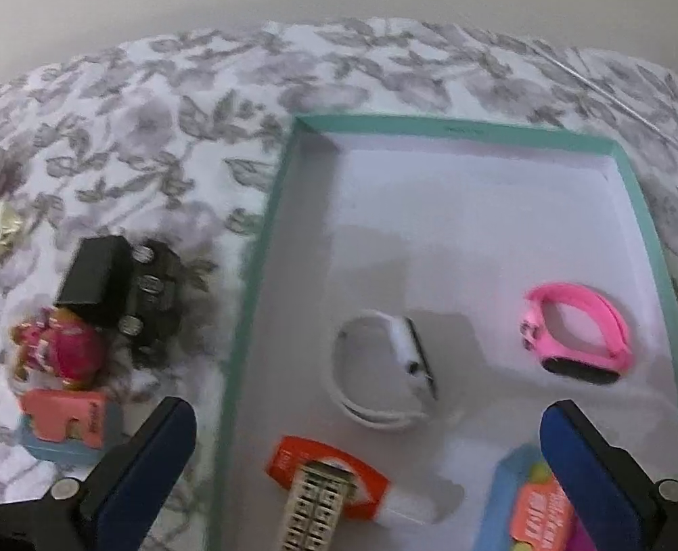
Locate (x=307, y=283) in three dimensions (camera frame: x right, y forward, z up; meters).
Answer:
(-0.017, 0.228, -0.005)

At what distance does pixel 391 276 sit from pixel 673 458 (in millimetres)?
191

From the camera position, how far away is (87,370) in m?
0.196

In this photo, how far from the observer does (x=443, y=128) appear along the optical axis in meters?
0.254

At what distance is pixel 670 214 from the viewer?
0.769 feet

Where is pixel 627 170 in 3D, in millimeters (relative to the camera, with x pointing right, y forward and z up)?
(192, 224, 72)

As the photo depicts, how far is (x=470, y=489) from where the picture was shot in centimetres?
16.7

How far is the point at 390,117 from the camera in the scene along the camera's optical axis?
0.832 feet

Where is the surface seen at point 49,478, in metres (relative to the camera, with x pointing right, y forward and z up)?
(-0.174, 0.181, -0.119)

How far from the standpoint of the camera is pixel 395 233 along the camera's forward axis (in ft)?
0.787

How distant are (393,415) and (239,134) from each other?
0.235m

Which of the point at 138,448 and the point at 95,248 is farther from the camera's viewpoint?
the point at 95,248

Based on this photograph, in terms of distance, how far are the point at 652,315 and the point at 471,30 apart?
0.332 metres

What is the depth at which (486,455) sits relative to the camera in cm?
17.4

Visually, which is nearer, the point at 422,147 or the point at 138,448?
the point at 138,448

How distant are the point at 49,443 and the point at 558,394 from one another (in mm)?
273

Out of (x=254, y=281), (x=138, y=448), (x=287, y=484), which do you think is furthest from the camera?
(x=254, y=281)

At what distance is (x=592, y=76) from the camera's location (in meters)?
0.322

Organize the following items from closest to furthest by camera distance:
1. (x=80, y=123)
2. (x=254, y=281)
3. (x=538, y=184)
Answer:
(x=254, y=281) → (x=538, y=184) → (x=80, y=123)

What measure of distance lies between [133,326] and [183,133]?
186 millimetres

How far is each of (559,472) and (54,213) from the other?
0.368 metres

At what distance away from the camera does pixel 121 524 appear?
0.214 feet

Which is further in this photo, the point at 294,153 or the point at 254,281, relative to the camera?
the point at 294,153
